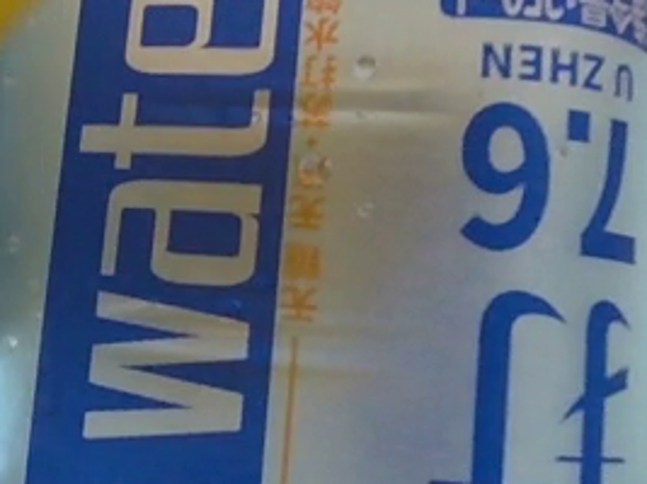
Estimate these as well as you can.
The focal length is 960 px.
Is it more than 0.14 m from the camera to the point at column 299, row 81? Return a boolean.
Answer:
False
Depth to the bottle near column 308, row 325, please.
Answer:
0.062 m
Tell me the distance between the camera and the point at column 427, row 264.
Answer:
0.062 m
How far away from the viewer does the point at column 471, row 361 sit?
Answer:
0.061 m
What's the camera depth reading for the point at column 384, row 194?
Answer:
0.063 m
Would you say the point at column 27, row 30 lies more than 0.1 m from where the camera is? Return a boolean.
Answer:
False
